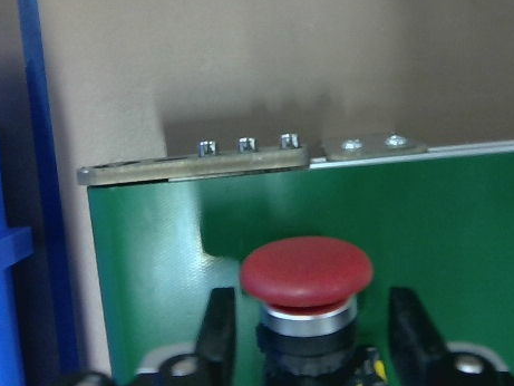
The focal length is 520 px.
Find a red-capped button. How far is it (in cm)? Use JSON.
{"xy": [302, 273], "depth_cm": 14.7}
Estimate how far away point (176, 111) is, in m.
0.244
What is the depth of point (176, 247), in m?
0.177
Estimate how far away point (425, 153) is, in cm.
17.3
